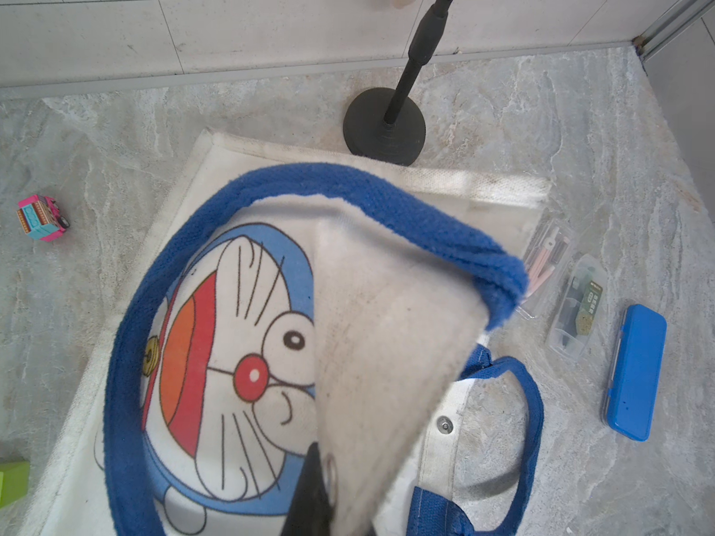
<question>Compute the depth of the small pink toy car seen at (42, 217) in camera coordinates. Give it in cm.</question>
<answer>27.2 cm</answer>
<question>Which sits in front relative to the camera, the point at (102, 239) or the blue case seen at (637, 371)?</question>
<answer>the point at (102, 239)</answer>
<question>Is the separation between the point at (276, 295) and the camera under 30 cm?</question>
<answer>yes</answer>
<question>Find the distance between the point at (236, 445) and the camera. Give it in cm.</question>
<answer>11.2 cm</answer>
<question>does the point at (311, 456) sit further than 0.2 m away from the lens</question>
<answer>no</answer>
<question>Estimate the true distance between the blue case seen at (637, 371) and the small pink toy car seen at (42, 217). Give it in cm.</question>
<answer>69.7 cm</answer>
